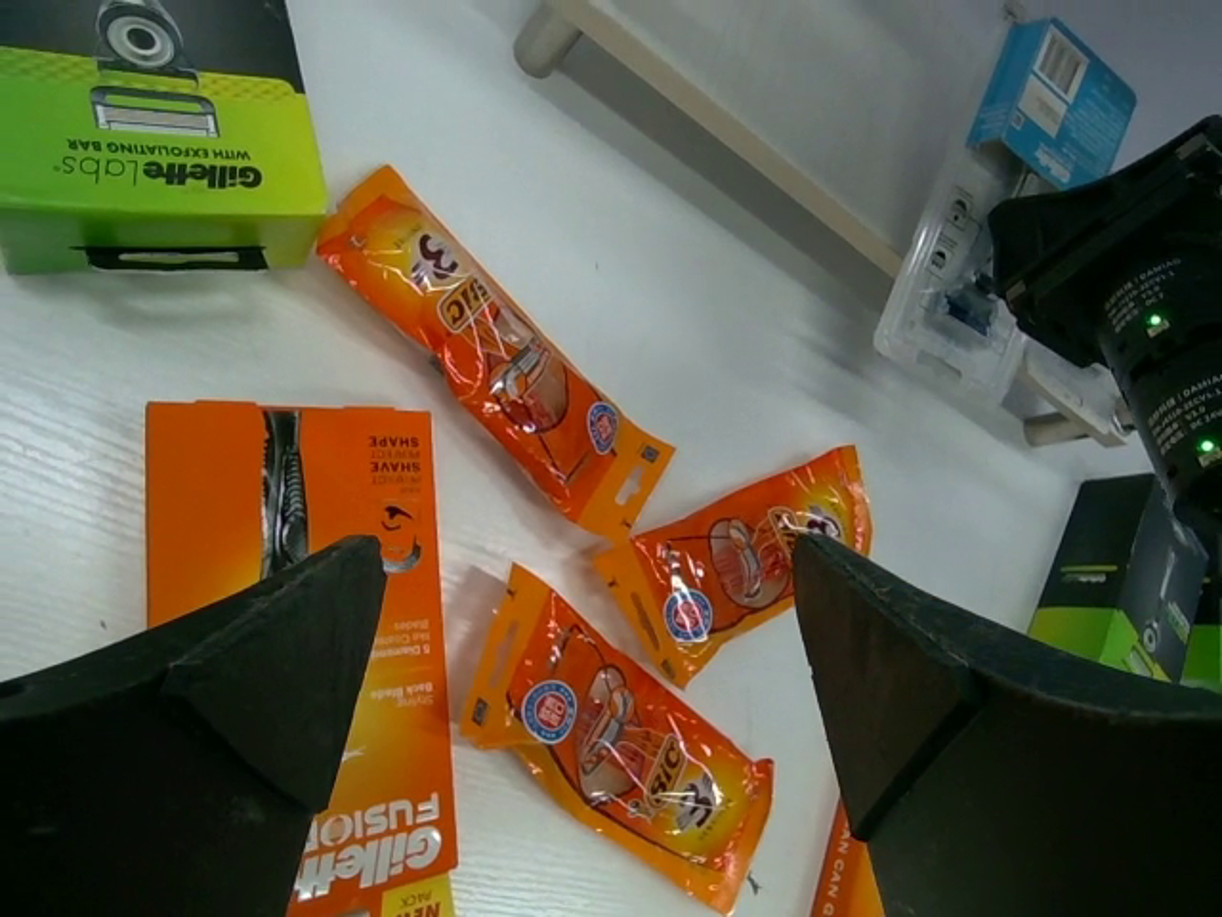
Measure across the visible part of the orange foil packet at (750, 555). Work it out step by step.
True span ≈ 7.0 cm
Edges: (721, 499), (781, 612)
Span in the image = √((781 - 721)² + (612 - 499)²) = 128 px
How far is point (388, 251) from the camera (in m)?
0.297
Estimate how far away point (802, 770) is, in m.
0.406
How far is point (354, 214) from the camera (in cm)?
29.5
